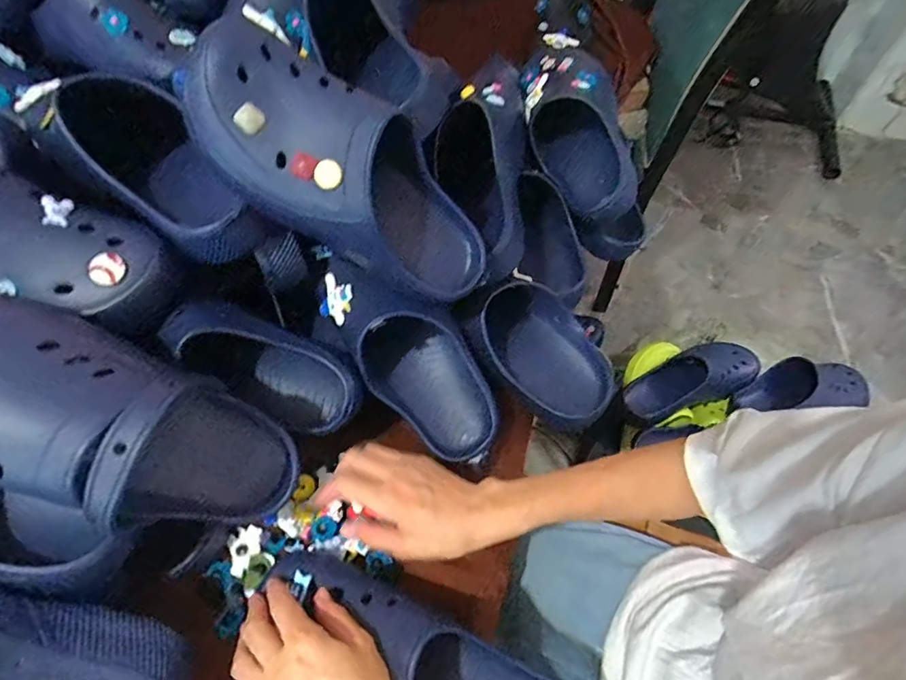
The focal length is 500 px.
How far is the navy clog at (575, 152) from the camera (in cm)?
62.6
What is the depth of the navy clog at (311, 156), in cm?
40.6
